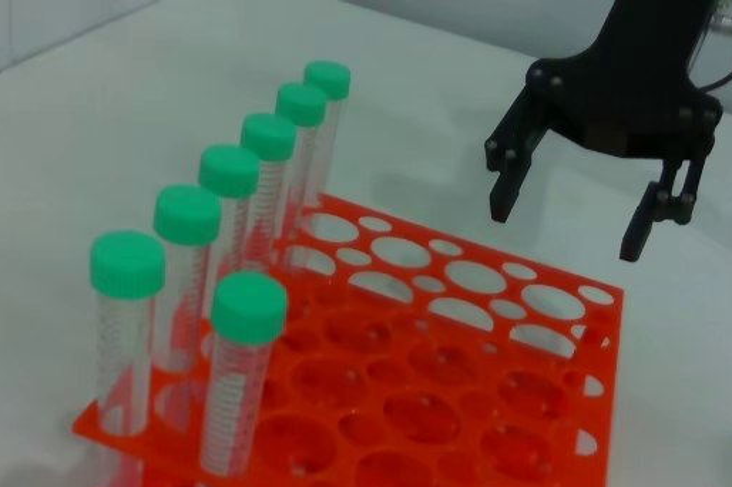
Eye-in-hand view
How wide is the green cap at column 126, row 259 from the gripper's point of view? 20 millimetres
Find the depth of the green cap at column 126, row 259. 242 millimetres
